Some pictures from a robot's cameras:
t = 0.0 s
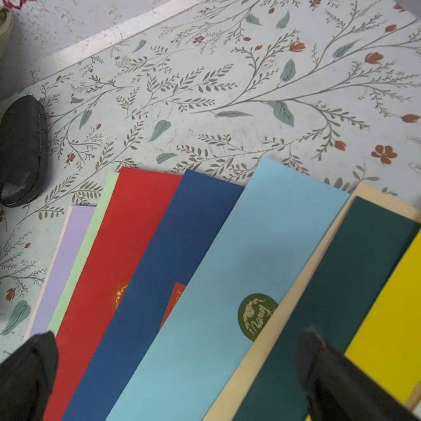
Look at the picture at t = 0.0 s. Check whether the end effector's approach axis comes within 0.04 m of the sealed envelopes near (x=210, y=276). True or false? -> False.
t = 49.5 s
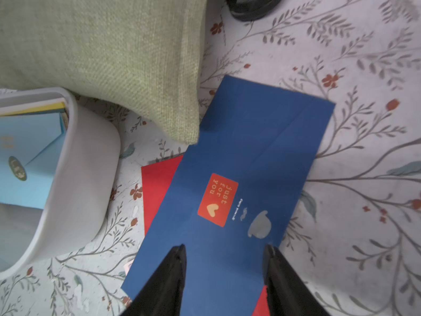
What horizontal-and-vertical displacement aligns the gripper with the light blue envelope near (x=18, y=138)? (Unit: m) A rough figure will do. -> 0.22 left and 0.02 up
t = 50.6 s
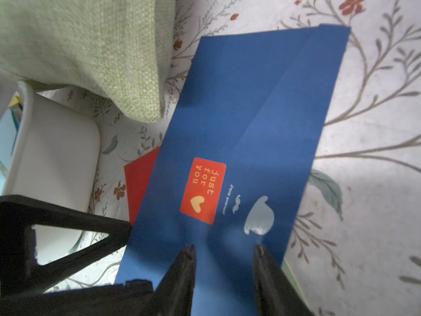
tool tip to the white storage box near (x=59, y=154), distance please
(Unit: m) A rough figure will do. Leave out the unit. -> 0.16
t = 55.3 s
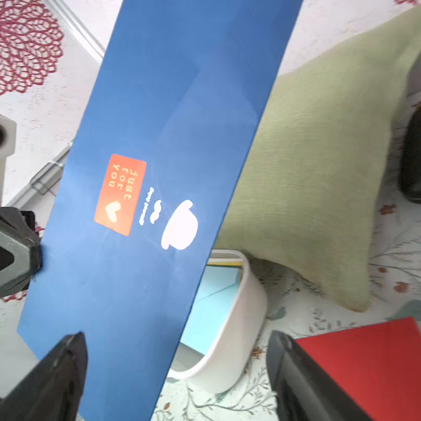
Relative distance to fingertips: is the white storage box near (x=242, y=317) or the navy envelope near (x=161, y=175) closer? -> navy envelope
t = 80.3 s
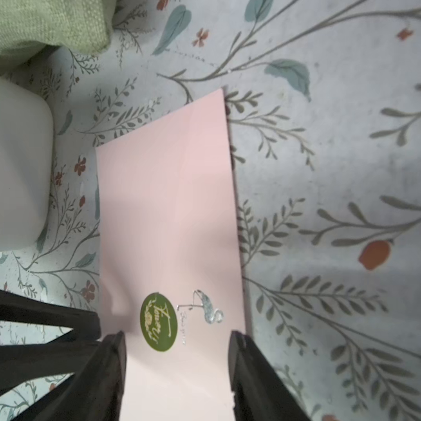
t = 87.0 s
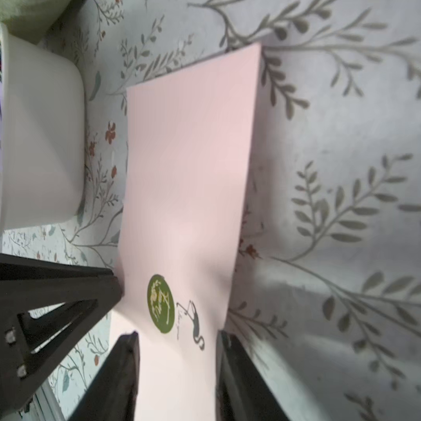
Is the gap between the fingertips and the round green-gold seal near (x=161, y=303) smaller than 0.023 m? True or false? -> False.
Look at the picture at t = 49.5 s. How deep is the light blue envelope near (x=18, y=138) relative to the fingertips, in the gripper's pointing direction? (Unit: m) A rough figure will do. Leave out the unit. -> 0.11
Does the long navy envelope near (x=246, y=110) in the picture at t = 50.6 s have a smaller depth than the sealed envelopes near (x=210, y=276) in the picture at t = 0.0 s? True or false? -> True.
